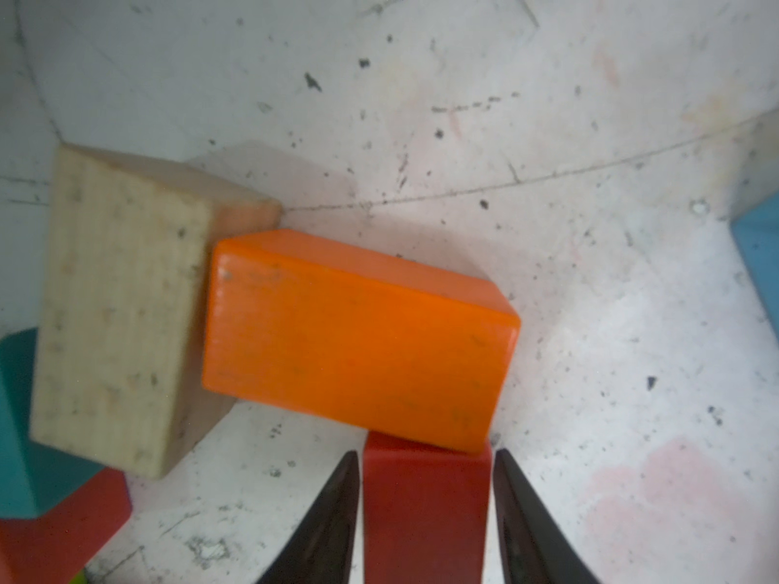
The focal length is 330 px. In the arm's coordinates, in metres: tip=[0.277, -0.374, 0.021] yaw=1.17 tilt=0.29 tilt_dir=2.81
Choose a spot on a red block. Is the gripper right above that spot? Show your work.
Red block: at (424, 504)
Going straight down, the gripper lands at: (427, 470)
Offset right in the image ≈ -0.001 m
Offset up in the image ≈ 0.009 m (measured in the arm's xy plane; from this camera angle, the point appears below the landing spot)
Image right, in the arm's axes = (cos(yaw), sin(yaw)) = (cos(1.17), sin(1.17)) = (0.390, 0.921)
Image up, in the arm's axes = (-sin(yaw), cos(yaw)) = (-0.921, 0.390)
Move = offset right * image right + offset up * image up = -0.001 * (0.390, 0.921) + 0.009 * (-0.921, 0.390) = (-0.009, 0.003) m
Target = tip + move = (0.277, -0.374) + (-0.009, 0.003) = (0.268, -0.371) m
Length of the move = sqrt((-0.009)^2 + 0.003^2) = 0.009 m
Lined up (within 0.02 m)? 0.009 < 0.02, so yes
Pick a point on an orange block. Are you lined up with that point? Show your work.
Orange block: at (356, 344)
Going straight down, the gripper lands at: (427, 470)
Offset right in the image ≈ -0.014 m
Offset up in the image ≈ 0.045 m
Image right, in the arm's axes = (cos(yaw), sin(yaw)) = (cos(1.17), sin(1.17)) = (0.390, 0.921)
Image up, in the arm's axes = (-sin(yaw), cos(yaw)) = (-0.921, 0.390)
Move = offset right * image right + offset up * image up = -0.014 * (0.390, 0.921) + 0.045 * (-0.921, 0.390) = (-0.047, 0.005) m
Target = tip + move = (0.277, -0.374) + (-0.047, 0.005) = (0.230, -0.369) m
Length of the move = sqrt((-0.047)^2 + 0.005^2) = 0.047 m
Lined up (within 0.02 m)? 0.047 >= 0.02, so no
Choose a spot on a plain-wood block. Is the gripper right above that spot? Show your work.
Plain-wood block: at (118, 312)
Going straight down, the gripper lands at: (427, 470)
Offset right in the image ≈ -0.059 m
Offset up in the image ≈ 0.051 m
Image right, in the arm's axes = (cos(yaw), sin(yaw)) = (cos(1.17), sin(1.17)) = (0.390, 0.921)
Image up, in the arm's axes = (-sin(yaw), cos(yaw)) = (-0.921, 0.390)
Move = offset right * image right + offset up * image up = -0.059 * (0.390, 0.921) + 0.051 * (-0.921, 0.390) = (-0.070, -0.034) m
Target = tip + move = (0.277, -0.374) + (-0.070, -0.034) = (0.207, -0.408) m
Length of the move = sqrt((-0.070)^2 + (-0.034)^2) = 0.078 m
Lined up (within 0.02 m)? 0.078 >= 0.02, so no
